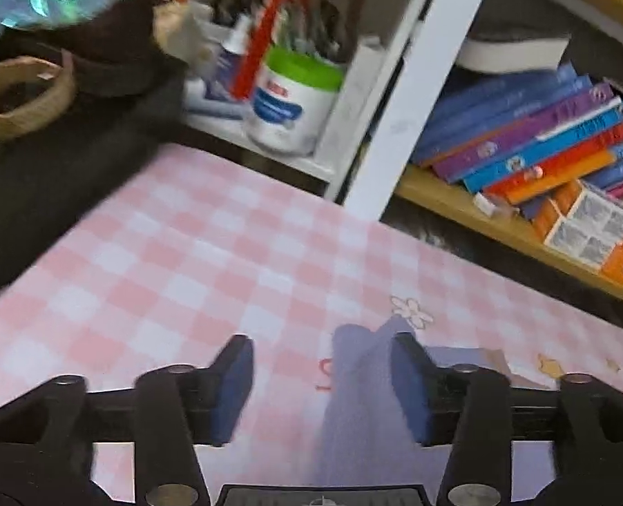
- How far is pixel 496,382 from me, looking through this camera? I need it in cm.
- 9.8 cm from the camera.
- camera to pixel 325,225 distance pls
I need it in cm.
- I'd say 46.9 cm.
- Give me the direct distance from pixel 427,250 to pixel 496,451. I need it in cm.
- It comes to 44.9 cm.
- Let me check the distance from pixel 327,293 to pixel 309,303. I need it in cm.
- The distance is about 2.4 cm.
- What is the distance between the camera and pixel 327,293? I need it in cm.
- About 38.1 cm.
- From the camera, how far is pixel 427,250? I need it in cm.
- The depth is 50.9 cm.
